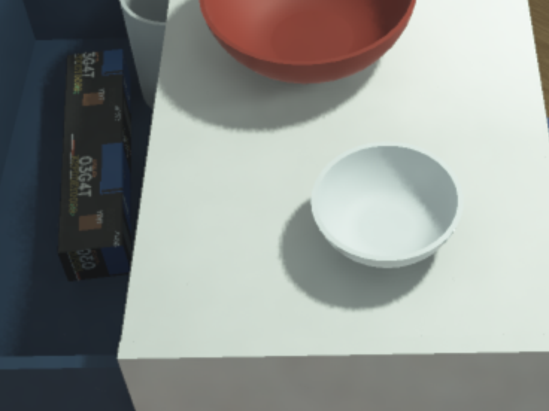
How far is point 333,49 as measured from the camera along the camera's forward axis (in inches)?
28.89

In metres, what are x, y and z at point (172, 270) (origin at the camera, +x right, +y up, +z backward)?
(-0.056, -0.036, -0.641)

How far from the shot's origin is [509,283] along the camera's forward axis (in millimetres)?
618

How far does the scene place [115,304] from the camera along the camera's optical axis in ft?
2.648

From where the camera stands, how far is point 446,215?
0.631 meters

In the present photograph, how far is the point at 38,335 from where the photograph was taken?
0.796 m

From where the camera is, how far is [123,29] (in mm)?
968

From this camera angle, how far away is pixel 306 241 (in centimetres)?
64.6

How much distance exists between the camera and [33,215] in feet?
2.831

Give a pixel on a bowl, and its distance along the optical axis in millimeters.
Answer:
[387,203], 653 millimeters
